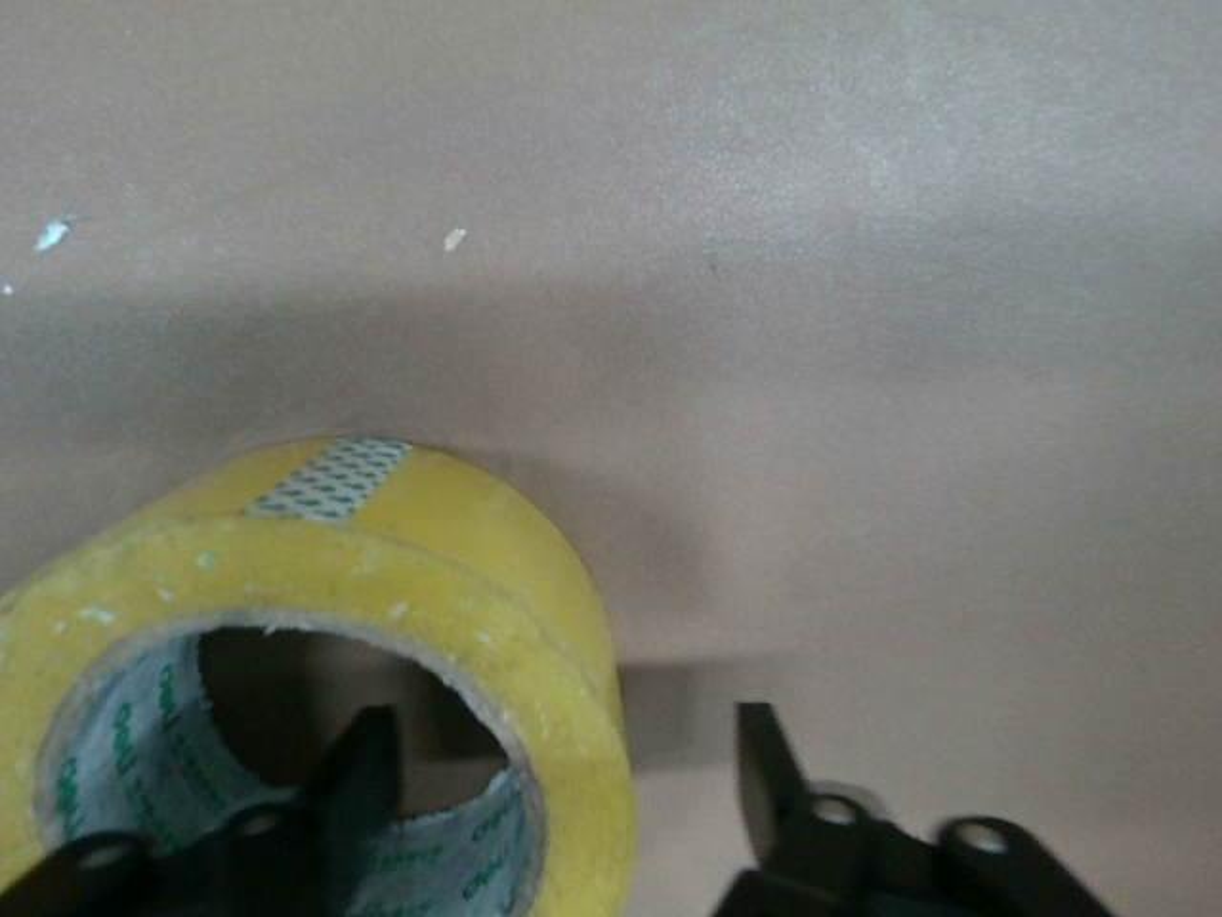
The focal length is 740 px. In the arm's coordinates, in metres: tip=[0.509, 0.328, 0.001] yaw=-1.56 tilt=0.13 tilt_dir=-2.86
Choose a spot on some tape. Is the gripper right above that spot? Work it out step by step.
Tape: at (379, 543)
Where the gripper would land: (566, 730)
Error right in the picture ≈ -0.024 m
Error up in the picture ≈ 0.061 m
Picture right, in the arm's axes = (cos(yaw), sin(yaw)) = (cos(-1.56), sin(-1.56)) = (0.011, -1.000)
Picture up, in the arm's axes = (-sin(yaw), cos(yaw)) = (1.000, 0.011)
Move = error right × picture right + error up × picture up = -0.024 × (0.011, -1.000) + 0.061 × (1.000, 0.011) = (0.061, 0.025) m
New position = tip + move = (0.509, 0.328) + (0.061, 0.025) = (0.570, 0.353) m
Distance to move = √(0.061² + 0.025²) = 0.066 m
Lined up (within 0.02 m)? 0.066 ≥ 0.02, so no
